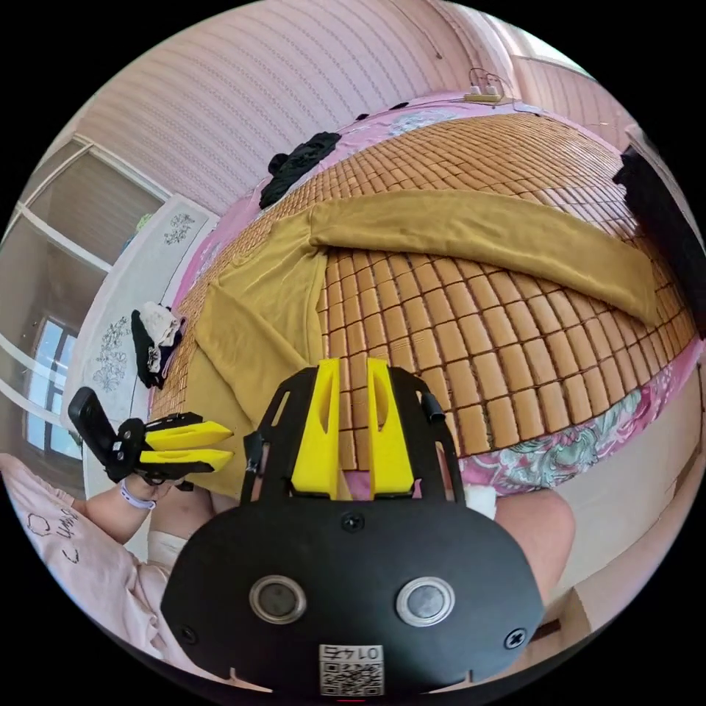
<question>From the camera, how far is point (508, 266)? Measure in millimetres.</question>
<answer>Looks like 168 mm.</answer>
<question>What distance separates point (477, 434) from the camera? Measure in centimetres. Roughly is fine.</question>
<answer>I'd say 15 cm.</answer>
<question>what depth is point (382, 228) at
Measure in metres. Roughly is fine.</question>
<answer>I'd estimate 0.28 m.</answer>
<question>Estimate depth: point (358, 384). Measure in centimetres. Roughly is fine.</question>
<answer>21 cm.</answer>
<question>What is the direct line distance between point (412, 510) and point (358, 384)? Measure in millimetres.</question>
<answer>169 mm</answer>
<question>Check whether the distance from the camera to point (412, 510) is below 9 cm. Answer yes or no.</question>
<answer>Yes</answer>
